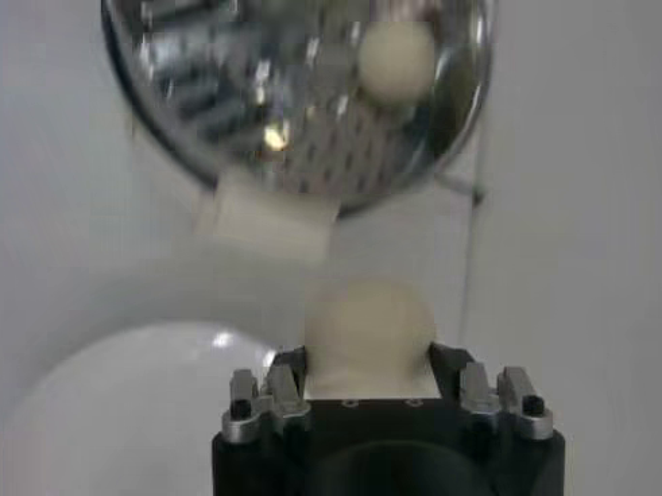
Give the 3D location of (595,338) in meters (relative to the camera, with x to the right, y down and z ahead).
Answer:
(0.328, 0.113, 0.532)

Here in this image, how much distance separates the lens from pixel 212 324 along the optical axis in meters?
0.460

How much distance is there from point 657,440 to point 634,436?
0.024m

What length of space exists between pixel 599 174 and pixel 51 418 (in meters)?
0.674

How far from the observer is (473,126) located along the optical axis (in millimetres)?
348

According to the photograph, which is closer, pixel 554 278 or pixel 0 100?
pixel 0 100

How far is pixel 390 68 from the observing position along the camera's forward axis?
385mm

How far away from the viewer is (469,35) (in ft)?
1.224

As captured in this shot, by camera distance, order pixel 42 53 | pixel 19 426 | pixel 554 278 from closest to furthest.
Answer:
pixel 19 426 < pixel 42 53 < pixel 554 278

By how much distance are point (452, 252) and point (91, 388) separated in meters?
0.435

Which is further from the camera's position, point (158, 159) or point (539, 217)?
point (539, 217)

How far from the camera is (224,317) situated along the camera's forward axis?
465 millimetres

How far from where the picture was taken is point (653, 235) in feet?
1.802

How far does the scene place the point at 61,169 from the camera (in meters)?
0.428

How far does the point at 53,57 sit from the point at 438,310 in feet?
1.637

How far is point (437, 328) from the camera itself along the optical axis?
563 mm

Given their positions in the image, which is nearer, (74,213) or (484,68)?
(484,68)

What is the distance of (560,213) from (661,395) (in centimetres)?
24.7

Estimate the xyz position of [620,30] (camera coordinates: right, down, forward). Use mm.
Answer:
(410, -308, 609)

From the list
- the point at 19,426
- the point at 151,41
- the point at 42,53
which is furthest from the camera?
the point at 42,53

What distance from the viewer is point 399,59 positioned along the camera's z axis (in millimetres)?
383

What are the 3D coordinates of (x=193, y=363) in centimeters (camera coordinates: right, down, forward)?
(-13.6, 11.4, 44.3)

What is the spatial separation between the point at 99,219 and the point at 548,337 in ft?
1.732
